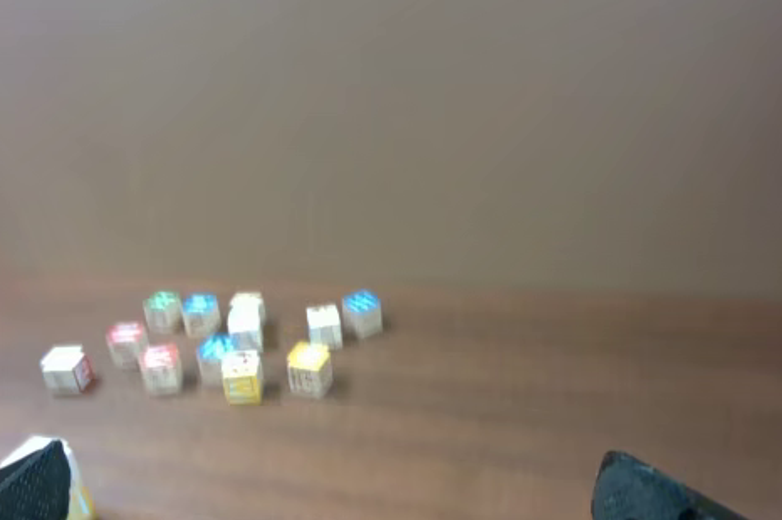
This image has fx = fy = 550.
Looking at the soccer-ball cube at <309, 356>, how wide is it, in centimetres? 3.6 cm.
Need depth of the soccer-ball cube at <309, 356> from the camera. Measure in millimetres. 474 mm.
